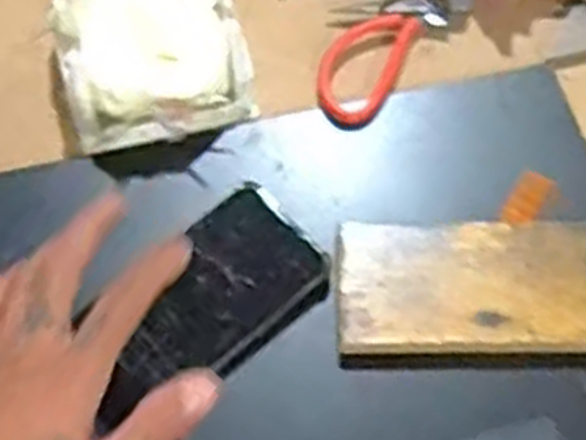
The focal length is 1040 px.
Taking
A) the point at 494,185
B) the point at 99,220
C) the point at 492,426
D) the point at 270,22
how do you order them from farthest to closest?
the point at 270,22, the point at 494,185, the point at 492,426, the point at 99,220

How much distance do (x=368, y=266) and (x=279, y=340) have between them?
2.59 inches

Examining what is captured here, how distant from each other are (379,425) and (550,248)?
0.474 ft

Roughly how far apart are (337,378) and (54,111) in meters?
0.25

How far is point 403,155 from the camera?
2.087ft

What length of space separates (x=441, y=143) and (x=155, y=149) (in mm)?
176

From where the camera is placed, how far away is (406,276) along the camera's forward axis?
595 millimetres

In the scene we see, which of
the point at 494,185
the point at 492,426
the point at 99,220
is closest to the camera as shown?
the point at 99,220

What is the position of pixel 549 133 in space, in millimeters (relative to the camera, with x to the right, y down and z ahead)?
(162, -54, 649)

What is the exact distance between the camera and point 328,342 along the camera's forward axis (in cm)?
58.4

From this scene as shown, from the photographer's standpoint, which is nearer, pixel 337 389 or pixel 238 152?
pixel 337 389

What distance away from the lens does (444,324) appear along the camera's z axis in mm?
581

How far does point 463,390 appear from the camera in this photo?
57.1 centimetres

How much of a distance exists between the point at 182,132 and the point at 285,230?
0.09 meters

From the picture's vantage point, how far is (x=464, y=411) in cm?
56.6

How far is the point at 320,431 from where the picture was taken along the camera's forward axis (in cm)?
56.2

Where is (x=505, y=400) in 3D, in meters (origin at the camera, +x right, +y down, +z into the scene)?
(0.116, 0.099, 0.569)

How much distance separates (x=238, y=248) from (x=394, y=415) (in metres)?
0.13

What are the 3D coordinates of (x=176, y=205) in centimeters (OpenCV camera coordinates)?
(-6.8, -0.9, 61.8)

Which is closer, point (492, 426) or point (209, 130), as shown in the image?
point (492, 426)

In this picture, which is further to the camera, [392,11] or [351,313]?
[392,11]

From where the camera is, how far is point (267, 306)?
590mm

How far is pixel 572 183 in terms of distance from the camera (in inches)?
25.11
